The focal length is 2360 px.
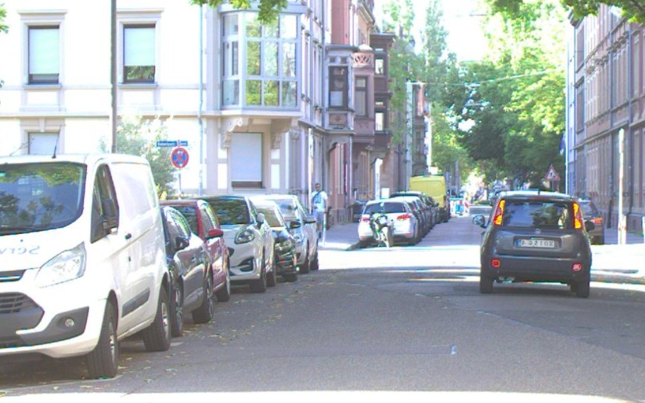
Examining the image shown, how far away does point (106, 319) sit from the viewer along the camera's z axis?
19657 mm

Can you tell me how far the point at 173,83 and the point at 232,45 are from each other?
2.23 m

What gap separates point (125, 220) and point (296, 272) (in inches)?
738

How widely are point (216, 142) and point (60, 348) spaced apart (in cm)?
5576

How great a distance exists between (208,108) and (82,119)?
4298 mm

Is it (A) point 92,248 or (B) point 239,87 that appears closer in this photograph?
(A) point 92,248

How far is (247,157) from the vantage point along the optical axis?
7544cm

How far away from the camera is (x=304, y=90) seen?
7520 cm

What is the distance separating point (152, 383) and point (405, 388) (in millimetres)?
2428

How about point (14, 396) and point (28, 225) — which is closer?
point (14, 396)

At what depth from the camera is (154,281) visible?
70.4 feet

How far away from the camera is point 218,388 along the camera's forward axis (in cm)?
1863

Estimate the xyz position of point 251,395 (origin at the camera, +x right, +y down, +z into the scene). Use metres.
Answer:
(-0.54, 1.45, 17.83)

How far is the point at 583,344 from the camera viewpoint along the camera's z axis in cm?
2325

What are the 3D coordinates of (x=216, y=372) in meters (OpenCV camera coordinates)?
(-0.90, 1.45, 20.17)

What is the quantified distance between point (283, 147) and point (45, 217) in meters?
56.4

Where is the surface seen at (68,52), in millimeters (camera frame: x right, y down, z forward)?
(-8217, -4788, 76624)

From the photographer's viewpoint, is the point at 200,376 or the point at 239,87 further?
the point at 239,87

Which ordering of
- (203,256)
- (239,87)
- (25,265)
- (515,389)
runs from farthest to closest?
(239,87) > (203,256) > (25,265) > (515,389)

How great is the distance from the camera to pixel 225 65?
247 ft

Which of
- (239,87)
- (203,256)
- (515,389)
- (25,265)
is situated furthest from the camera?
(239,87)

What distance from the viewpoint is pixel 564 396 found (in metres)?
17.4

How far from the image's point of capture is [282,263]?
1421 inches
